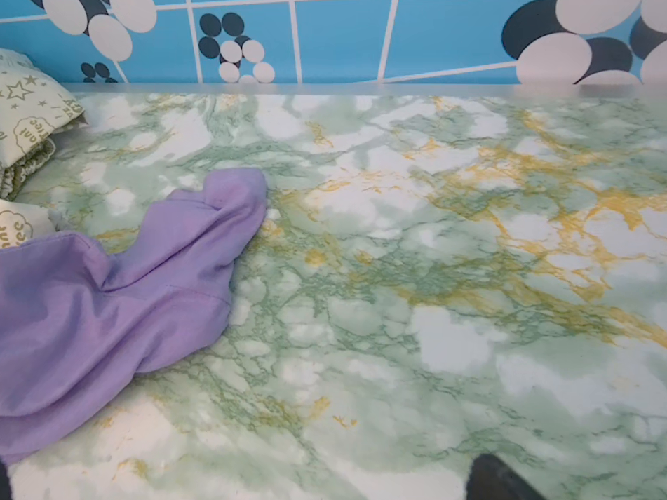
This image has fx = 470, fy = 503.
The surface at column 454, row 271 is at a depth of 13.6 in.
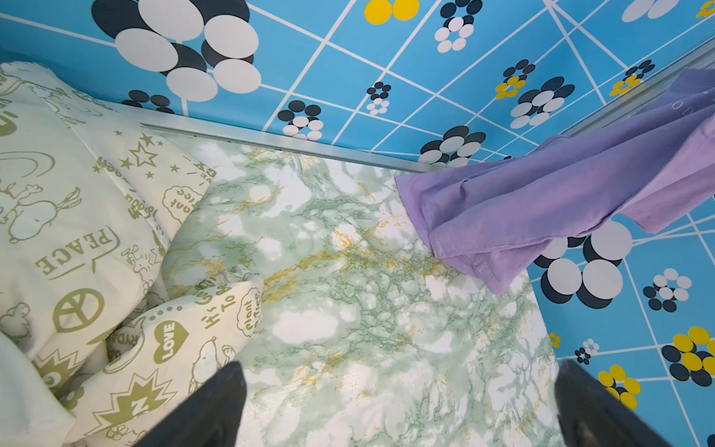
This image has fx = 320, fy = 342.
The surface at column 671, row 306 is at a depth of 21.1 in.
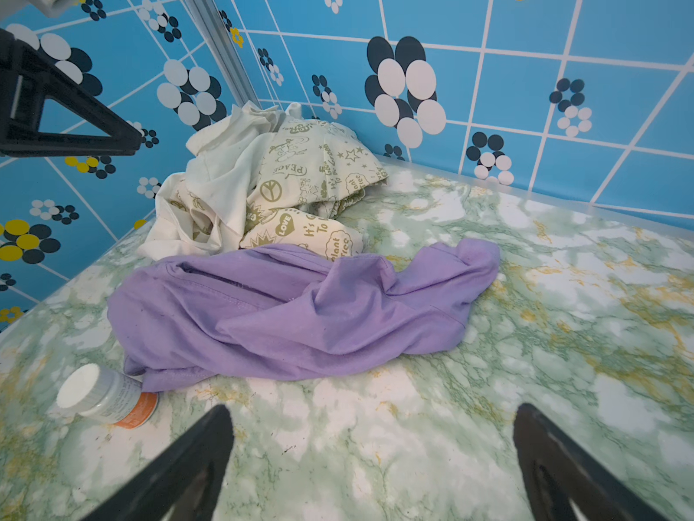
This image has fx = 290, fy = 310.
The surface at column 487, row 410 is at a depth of 10.7 in.
